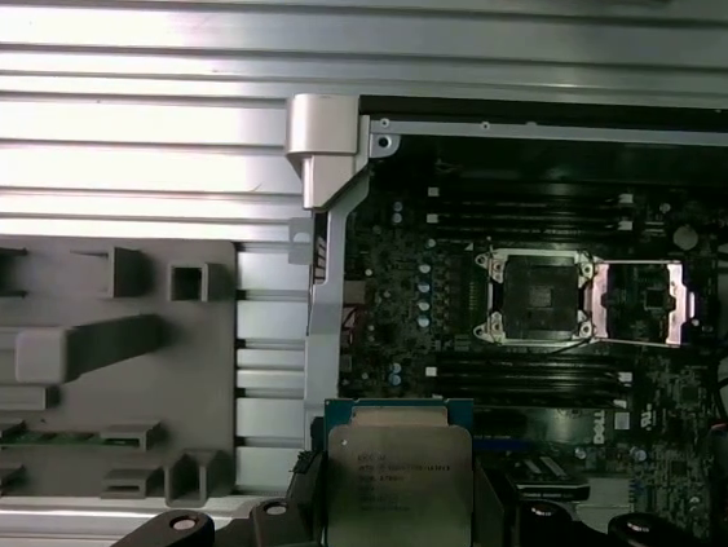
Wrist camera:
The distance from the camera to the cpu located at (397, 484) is 15.0 cm.
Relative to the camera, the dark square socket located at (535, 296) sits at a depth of 39.8 cm.
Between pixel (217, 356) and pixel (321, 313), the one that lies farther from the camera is pixel (217, 356).
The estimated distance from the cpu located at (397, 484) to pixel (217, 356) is 29.3 cm.
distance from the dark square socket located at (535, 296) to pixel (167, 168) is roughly 31.5 cm
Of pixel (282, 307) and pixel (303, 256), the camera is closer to pixel (303, 256).
